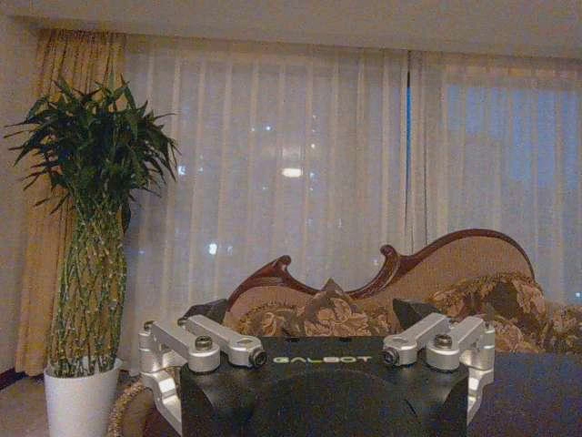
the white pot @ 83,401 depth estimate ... 1639 mm
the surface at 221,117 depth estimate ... 2564 mm
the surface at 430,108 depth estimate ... 2651 mm
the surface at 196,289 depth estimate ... 2518 mm
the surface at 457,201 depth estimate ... 2619 mm
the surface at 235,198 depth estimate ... 2554 mm
